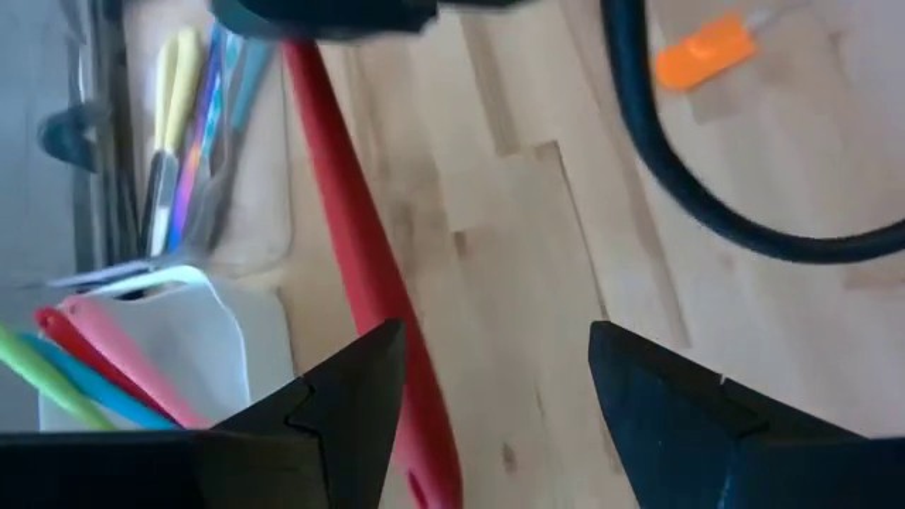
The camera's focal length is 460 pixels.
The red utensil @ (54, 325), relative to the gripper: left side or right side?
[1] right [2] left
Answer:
2
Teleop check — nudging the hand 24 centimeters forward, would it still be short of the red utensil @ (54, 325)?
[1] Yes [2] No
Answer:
2
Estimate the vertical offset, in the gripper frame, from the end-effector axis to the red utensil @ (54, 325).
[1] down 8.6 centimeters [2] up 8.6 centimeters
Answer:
1
